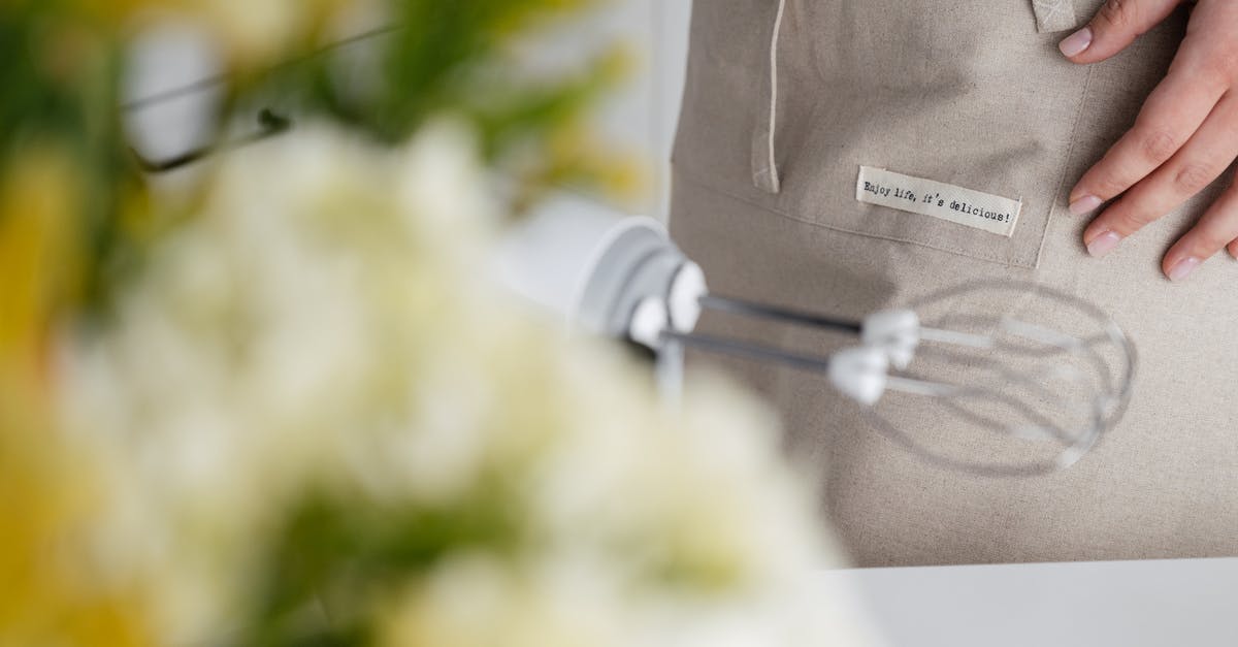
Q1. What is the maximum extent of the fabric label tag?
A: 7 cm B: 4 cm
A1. A

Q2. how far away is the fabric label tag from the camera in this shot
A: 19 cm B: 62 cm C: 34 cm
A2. B

